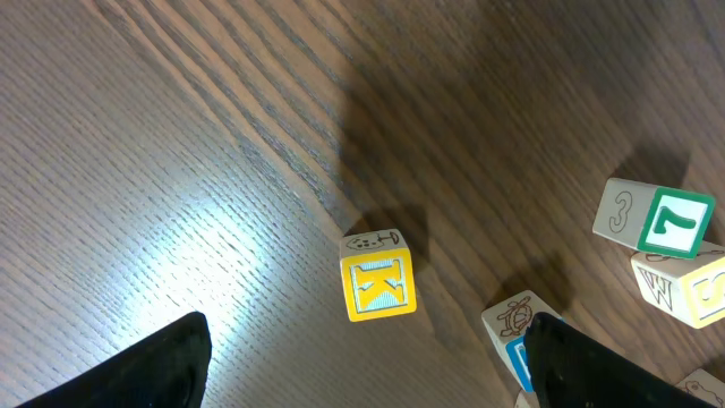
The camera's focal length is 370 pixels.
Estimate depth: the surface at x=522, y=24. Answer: Approximately 17 cm.
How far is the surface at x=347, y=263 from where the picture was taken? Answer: Roughly 15 cm.
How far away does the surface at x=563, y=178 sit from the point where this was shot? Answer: The surface at x=563, y=178 sits about 18 cm away.
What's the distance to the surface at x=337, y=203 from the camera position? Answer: It's 18 cm away.
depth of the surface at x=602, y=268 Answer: That's 20 cm.
